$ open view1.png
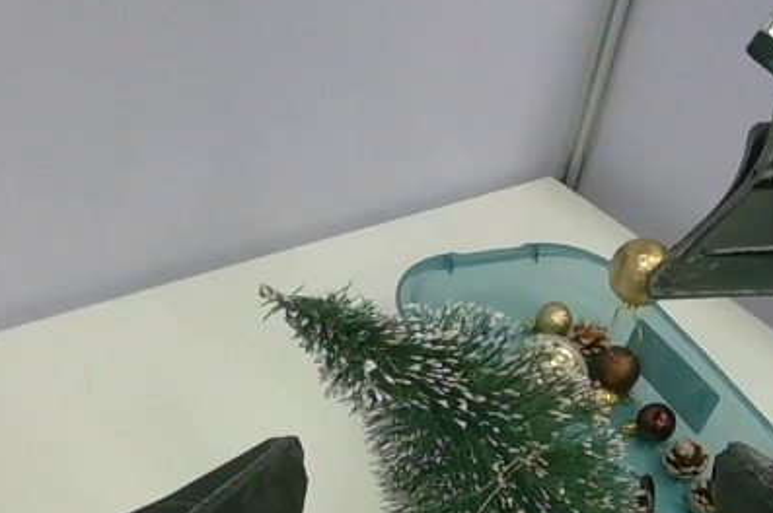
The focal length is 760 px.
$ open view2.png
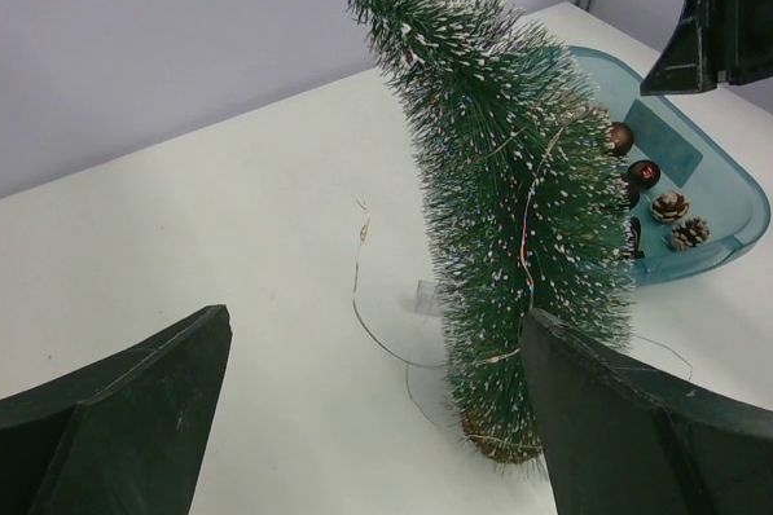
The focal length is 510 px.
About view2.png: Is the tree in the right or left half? right
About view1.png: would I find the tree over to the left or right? right
